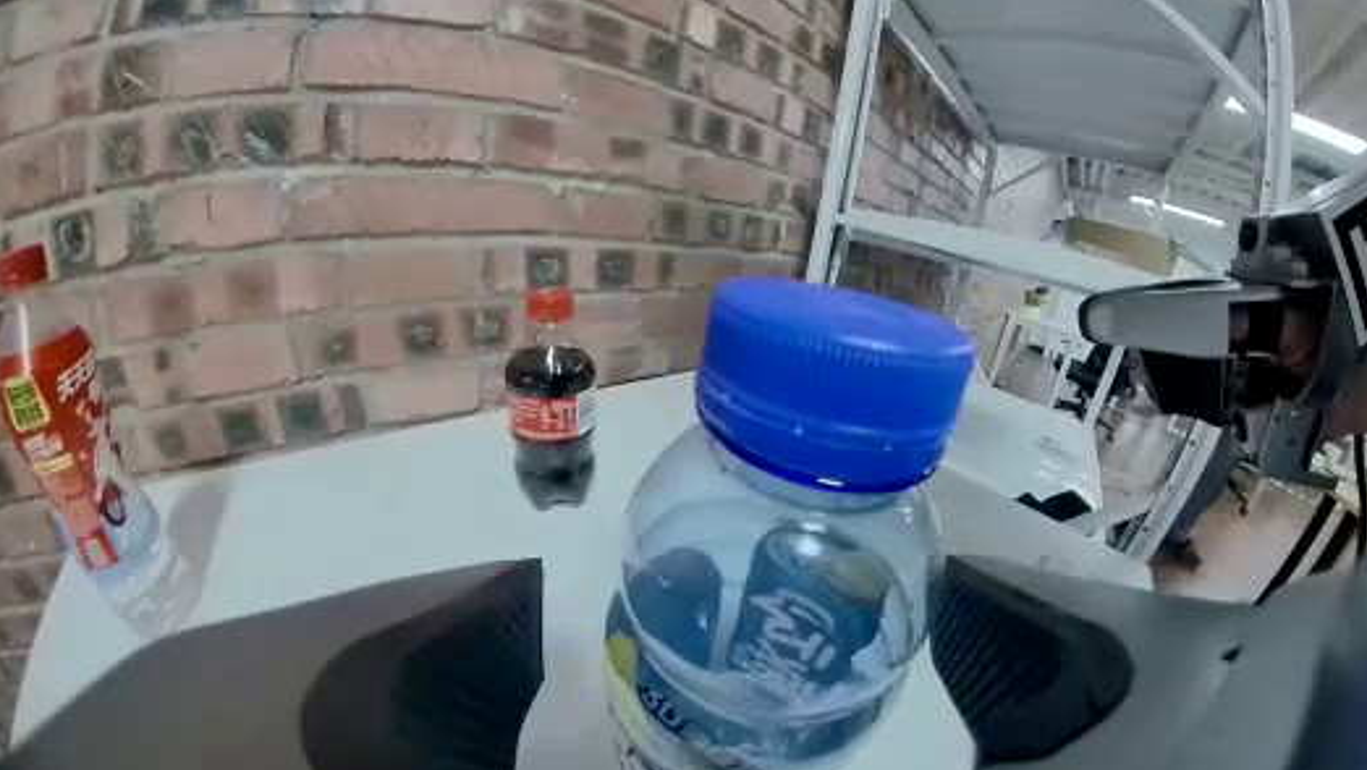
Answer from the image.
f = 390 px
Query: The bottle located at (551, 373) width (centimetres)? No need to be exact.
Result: 5 cm
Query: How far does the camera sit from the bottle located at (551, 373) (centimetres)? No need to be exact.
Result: 23 cm
